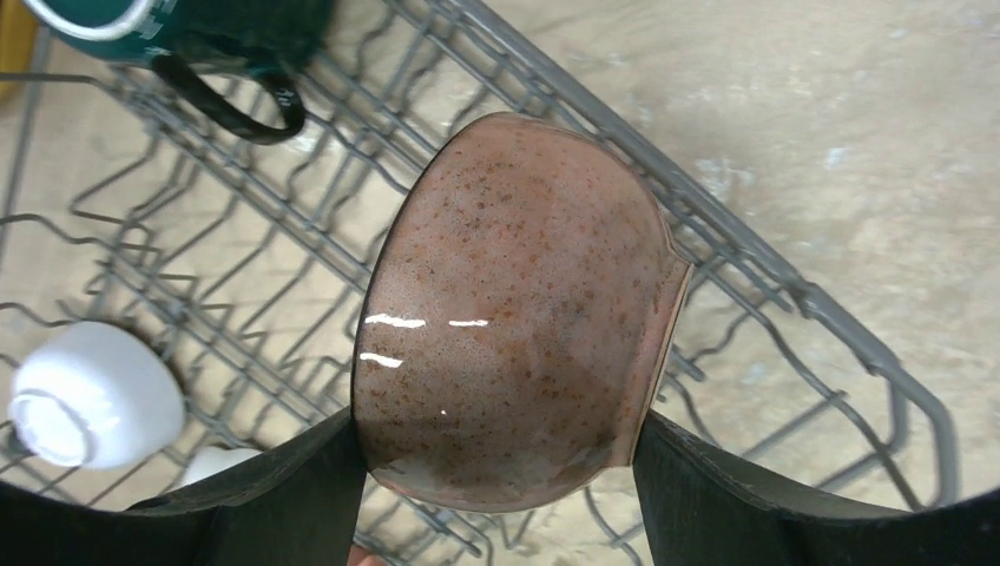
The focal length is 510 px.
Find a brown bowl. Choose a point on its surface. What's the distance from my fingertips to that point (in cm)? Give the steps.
Where the fingertips would meet: pixel (500, 415), depth ≈ 14.6 cm
Brown bowl: pixel (520, 320), depth ≈ 11.3 cm
Ahead = object depth − fingertip depth = 11.3 − 14.6 = -3.3 cm
Right of the fingertips ≈ 0.5 cm
Down from the fingertips ≈ -2.9 cm
Total distance = √(ahead² + right² + down²) = √((-3.3)² + 0.5² + (-2.9)²) = 4.4 cm
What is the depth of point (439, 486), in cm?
12.3
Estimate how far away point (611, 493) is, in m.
0.331
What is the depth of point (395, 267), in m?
0.117
